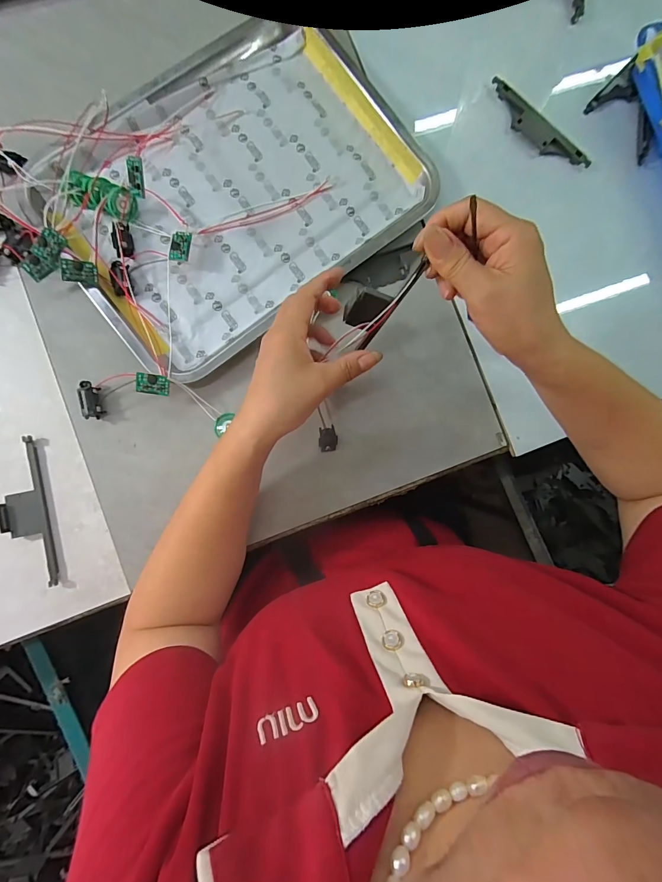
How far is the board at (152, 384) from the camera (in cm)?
34.2
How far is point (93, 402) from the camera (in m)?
0.350
